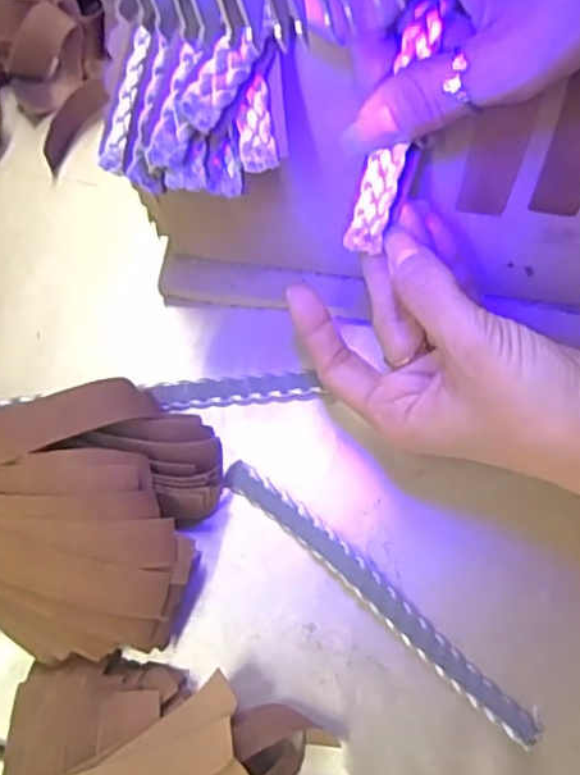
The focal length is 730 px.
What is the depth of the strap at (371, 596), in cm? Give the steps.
Edge pixels: (229, 464), (539, 736)
True size ≈ 17.9 cm
Apparent size = sqrt((539 - 229)^2 + (736 - 464)^2) = 412 px
Depth = focal length * true size / apparent size = 730 * 17.9 / 412 = 31.7 cm
